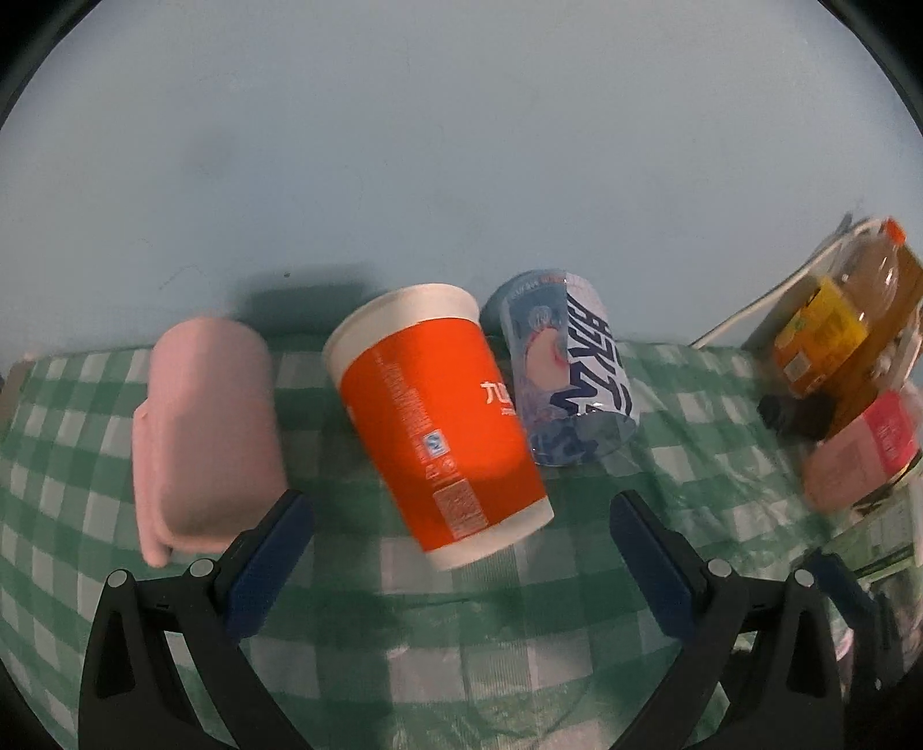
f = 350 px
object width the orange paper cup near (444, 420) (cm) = 6.6
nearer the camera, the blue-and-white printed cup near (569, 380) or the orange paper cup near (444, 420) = orange paper cup
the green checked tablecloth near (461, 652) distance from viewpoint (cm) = 13.9
